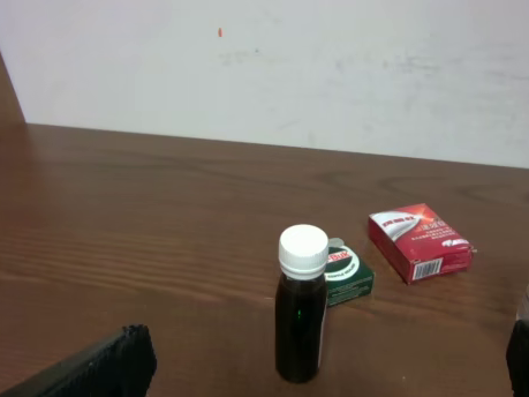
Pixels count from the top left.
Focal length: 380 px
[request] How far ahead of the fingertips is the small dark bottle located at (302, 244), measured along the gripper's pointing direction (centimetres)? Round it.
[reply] 11
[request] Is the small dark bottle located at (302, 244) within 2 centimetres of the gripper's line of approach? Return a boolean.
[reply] false
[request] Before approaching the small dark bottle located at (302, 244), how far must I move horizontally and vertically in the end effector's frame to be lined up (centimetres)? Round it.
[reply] left: 1, down: 4
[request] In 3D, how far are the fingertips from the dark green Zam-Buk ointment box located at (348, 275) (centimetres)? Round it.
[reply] 23
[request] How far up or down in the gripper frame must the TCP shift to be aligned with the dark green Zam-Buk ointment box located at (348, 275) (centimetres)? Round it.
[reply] down: 12
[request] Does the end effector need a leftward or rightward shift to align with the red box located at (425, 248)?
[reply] right
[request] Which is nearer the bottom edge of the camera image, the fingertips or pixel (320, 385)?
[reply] pixel (320, 385)
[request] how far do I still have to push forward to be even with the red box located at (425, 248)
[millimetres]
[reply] 229
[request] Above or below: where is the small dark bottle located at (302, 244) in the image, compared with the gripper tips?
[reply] above
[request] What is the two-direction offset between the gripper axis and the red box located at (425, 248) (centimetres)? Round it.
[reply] right: 10, down: 12
